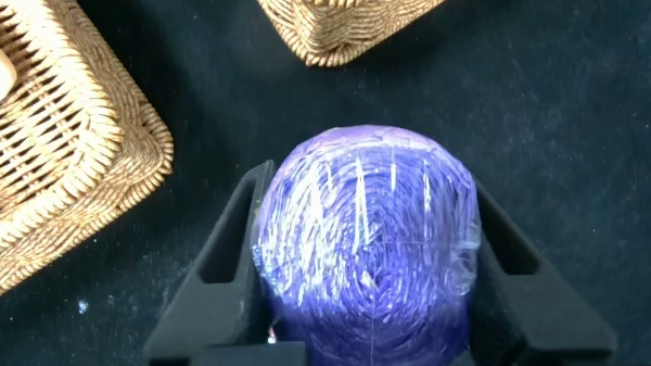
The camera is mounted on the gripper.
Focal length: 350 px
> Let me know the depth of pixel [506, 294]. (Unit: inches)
2.7 inches.
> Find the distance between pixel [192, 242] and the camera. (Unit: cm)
18.7 centimeters.
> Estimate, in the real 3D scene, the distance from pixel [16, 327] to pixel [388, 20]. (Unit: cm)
24.7 centimeters.
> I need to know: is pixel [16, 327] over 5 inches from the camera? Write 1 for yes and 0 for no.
1
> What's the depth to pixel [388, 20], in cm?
18.0 centimeters.
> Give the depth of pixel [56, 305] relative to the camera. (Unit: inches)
7.0 inches.
